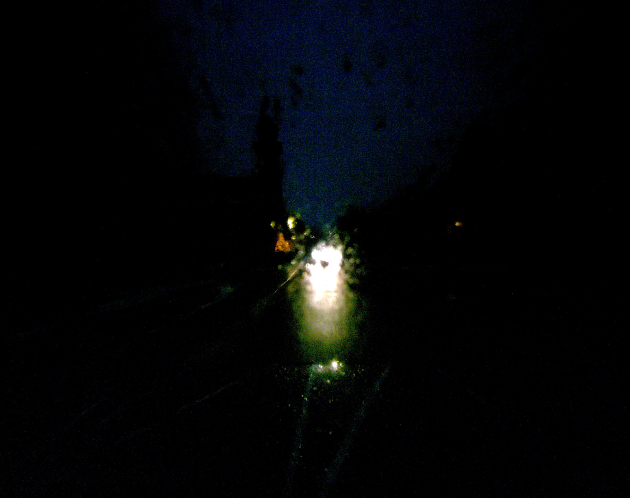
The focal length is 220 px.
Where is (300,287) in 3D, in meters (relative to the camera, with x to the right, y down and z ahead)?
(-0.70, 1.56, 9.61)

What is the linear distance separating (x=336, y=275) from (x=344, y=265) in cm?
712

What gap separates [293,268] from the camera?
17.3 m

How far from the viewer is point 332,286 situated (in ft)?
31.8

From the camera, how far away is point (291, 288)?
953 centimetres

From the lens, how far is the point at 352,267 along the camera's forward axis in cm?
1771

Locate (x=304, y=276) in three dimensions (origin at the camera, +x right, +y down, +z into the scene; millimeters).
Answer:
(-676, 1498, 13076)

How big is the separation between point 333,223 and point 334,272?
173ft

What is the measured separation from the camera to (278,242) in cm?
3755

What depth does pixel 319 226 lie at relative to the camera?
114 feet

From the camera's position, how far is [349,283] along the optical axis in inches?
408

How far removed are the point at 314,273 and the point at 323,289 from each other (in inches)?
216

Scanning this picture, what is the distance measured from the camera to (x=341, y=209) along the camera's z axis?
65.9 m

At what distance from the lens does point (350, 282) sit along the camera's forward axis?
10.8 meters

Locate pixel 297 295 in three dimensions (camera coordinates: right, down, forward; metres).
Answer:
(-0.68, 1.58, 8.00)

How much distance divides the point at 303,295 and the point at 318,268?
32.4 feet
